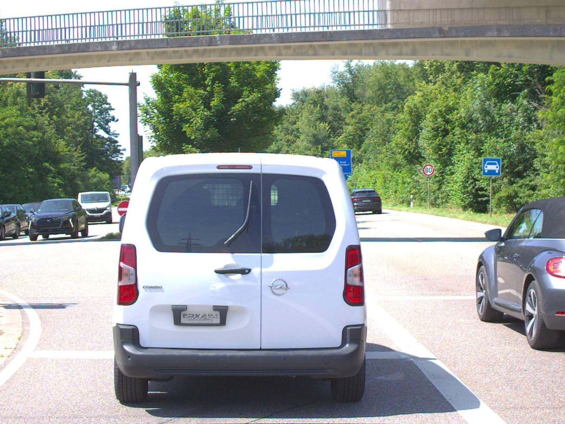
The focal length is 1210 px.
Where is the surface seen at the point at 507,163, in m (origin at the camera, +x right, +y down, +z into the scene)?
(10.32, -2.19, 55.50)

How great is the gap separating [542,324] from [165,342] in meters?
5.07

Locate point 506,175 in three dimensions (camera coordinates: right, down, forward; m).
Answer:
(10.32, -1.68, 55.58)

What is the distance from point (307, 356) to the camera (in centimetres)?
799

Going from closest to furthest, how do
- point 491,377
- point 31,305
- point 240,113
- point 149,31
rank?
point 491,377
point 31,305
point 149,31
point 240,113

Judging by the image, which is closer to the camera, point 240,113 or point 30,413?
point 30,413

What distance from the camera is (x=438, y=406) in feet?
28.5

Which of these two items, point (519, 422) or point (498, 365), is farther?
point (498, 365)

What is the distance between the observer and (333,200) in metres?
8.12

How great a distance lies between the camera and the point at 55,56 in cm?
3985

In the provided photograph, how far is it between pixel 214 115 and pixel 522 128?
16.9m

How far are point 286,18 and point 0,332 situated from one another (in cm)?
2495

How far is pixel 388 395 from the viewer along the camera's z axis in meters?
9.07

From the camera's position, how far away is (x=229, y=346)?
7.94 meters

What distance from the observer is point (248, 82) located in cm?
4756

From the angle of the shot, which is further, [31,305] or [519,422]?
[31,305]

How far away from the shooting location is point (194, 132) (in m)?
48.6

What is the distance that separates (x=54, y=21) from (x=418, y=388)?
3156 centimetres

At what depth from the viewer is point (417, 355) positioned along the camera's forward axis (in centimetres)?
1131

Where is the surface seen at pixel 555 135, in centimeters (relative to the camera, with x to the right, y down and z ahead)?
(1170, -324, 5179)

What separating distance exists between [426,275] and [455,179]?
54009 mm

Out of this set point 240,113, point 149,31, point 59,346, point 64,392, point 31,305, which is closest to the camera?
point 64,392

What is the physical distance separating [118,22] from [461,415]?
103ft
